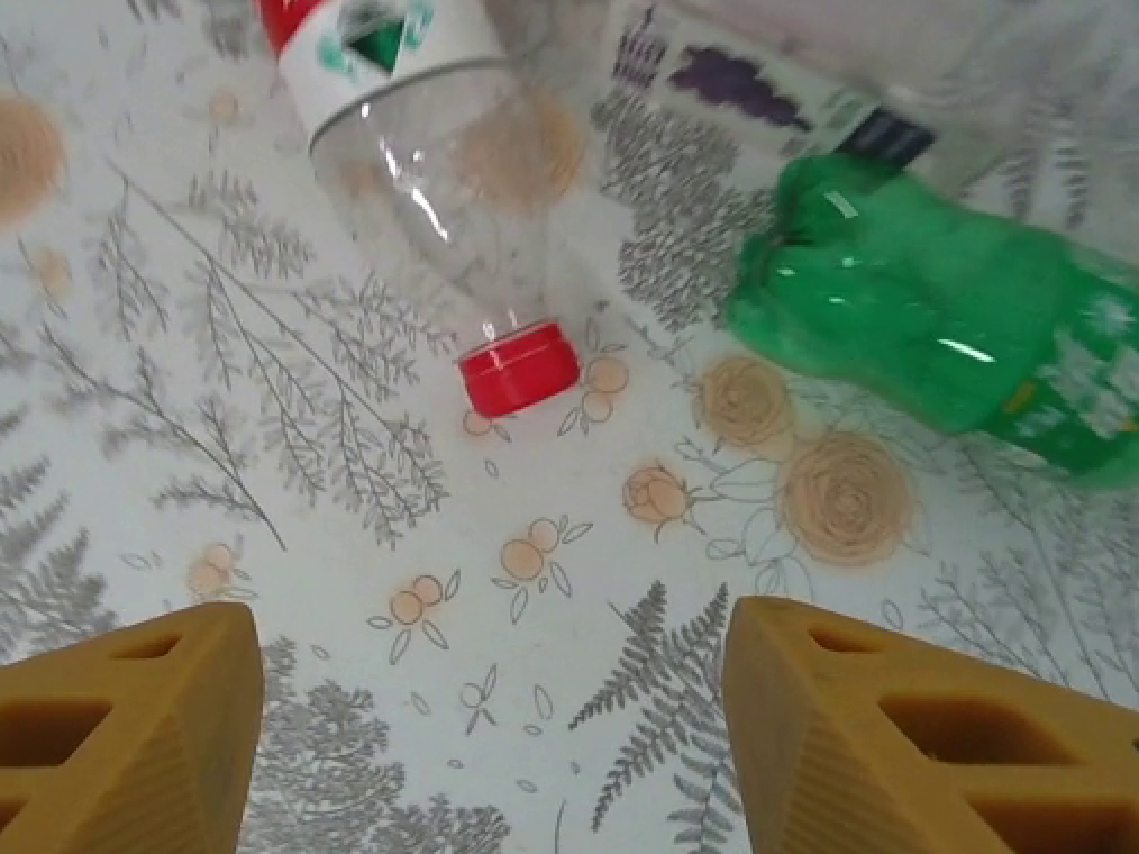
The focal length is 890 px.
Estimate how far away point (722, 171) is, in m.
0.28
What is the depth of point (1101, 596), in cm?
26.0
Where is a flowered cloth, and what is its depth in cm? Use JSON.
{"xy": [59, 459], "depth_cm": 27.3}
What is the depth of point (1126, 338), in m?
0.21
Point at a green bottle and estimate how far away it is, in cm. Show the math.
Position in the image: (958, 313)
Edge pixels: (943, 429), (1024, 224)
Size in the image = √((1024 - 943)² + (429 - 224)²) = 220 px
Real size ≈ 5.7 cm
Depth = focal length · real size / size in the image = 890 · 5.7 / 220 = 23.1 cm
